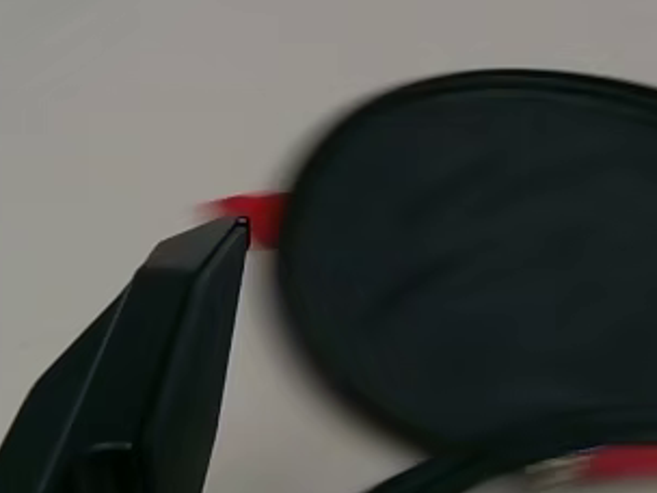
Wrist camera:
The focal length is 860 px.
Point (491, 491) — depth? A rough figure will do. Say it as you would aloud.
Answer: twenty-three centimetres
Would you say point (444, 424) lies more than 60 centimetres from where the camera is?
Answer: no
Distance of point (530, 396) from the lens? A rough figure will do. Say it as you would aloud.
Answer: twenty-four centimetres
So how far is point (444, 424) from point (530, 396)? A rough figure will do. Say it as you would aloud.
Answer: three centimetres
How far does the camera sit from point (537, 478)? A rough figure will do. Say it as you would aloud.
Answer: twenty-three centimetres
